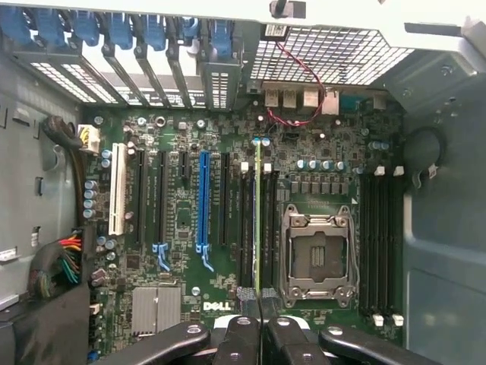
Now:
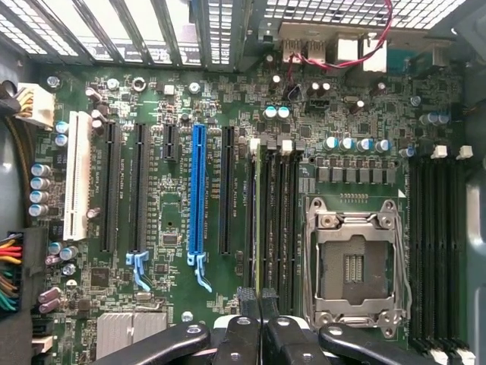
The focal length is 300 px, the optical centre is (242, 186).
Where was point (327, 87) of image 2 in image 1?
[297, 123]
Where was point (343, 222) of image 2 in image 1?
[309, 222]
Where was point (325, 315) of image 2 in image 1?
[296, 289]
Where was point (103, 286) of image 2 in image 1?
[135, 268]
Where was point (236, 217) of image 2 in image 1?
[231, 218]
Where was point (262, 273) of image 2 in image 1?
[250, 259]
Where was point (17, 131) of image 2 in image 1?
[76, 158]
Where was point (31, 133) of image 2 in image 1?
[84, 158]
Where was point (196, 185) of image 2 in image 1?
[202, 195]
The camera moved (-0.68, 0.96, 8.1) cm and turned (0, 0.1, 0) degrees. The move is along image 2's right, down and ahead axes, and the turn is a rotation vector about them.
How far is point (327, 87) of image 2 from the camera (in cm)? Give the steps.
Same point in image 1: (297, 123)
Lens distortion: small
Corrected for the turn = (297, 123) rotated by (0, -0.1, 0) degrees = (296, 123)
Shift in y = 123 - 87 = 36 px
Pixels from centre = 123 - 186 = -63 px
Depth = (focal length * move down - pixels from centre * move ahead) / shift = (300 * 0.96 - (-63) * 8.1) / 36 = (288 - (-510.3)) / 36 = 798.3 / 36 = 22.2 cm
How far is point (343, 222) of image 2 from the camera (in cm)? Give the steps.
Same point in image 1: (309, 222)
Lens distortion: small
Corrected for the turn = (309, 222) rotated by (0, -0.1, 0) degrees = (308, 222)
Shift in x = 308 - 343 = -35 px
Pixels from centre = 308 - 242 = 66 px
Depth = (focal length * move right - pixels from centre * move ahead) / shift = (300 * (-0.68) - 66 * 8.1) / (-35) = (-204 - 534.6) / (-35) = -738.6 / (-35) = 21.1 cm
